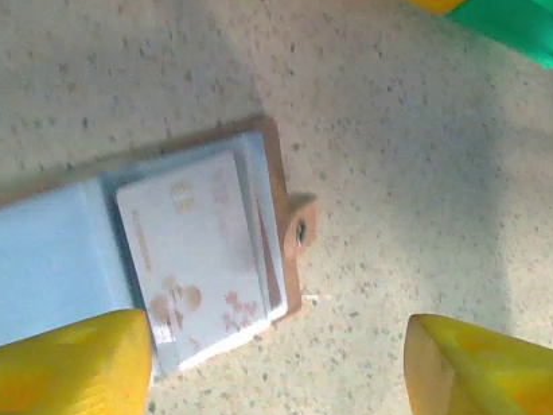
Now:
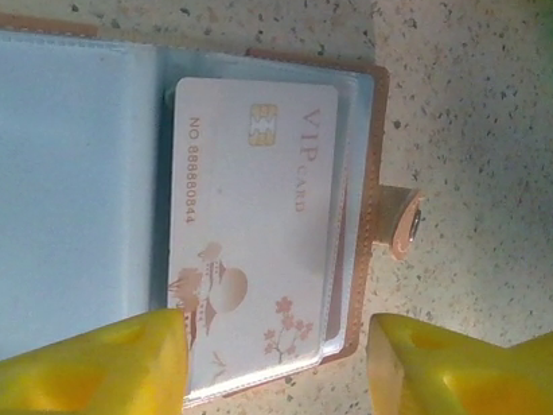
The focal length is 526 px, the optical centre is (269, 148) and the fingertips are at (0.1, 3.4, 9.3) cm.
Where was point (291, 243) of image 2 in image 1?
[225, 258]
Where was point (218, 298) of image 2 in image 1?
[182, 307]
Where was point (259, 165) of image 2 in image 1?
[186, 220]
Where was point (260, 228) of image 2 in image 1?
[199, 257]
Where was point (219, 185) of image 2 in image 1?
[163, 242]
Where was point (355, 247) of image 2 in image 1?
[278, 243]
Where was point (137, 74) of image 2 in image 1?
[90, 198]
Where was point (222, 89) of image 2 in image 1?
[147, 186]
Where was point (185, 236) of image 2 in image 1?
[149, 280]
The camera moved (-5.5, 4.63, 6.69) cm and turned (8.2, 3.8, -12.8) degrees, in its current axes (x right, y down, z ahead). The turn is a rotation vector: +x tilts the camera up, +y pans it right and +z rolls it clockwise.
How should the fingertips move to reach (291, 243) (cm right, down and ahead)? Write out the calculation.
Same point in image 1: (225, 258)
Lens distortion: small
Corrected for the turn = (225, 258) rotated by (-8.2, -3.8, 12.8) degrees = (154, 323)
Shift in x = 154 - 291 = -137 px
Pixels from centre = 154 - 269 = -115 px
Depth = (focal length * move right - pixels from centre * move ahead) / shift = (526 * (-5.5) - (-115) * 6.69) / (-137) = (-2893 - (-769.35)) / (-137) = -2123.65 / (-137) = 15.5 cm
Right of the camera = (x - centre x) * depth / focal length = (291 - 269) * 15.5 / 526 = 0.6 cm
Down from the camera = (y - centre y) * depth / focal length = (243 - 148) * 15.5 / 526 = 2.8 cm
Offset = (right, down, depth) - fingertips = (0.6, 2.8, 15.5) - (0.1, 3.4, 9.3) = (0.5, -0.6, 6.2) cm
Would the fingertips close on that exact spot? no
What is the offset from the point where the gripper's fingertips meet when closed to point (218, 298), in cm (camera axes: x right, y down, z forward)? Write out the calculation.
Same point in image 1: (182, 307)
Lens distortion: small
Corrected for the turn = (182, 307) rotated by (-8.2, -3.8, 12.8) degrees = (96, 367)
Shift in x = 96 - 218 = -122 px
Pixels from centre = 96 - 269 = -173 px
Depth = (focal length * move right - pixels from centre * move ahead) / shift = (526 * (-5.5) - (-173) * 6.69) / (-122) = (-2893 - (-1157.37)) / (-122) = -1735.63 / (-122) = 14.2 cm
Right of the camera = (x - centre x) * depth / focal length = (218 - 269) * 14.2 / 526 = -1.4 cm
Down from the camera = (y - centre y) * depth / focal length = (298 - 148) * 14.2 / 526 = 4.0 cm
Offset = (right, down, depth) - fingertips = (-1.4, 4.0, 14.2) - (0.1, 3.4, 9.3) = (-1.5, 0.6, 4.9) cm
Would the fingertips close on that exact spot? no
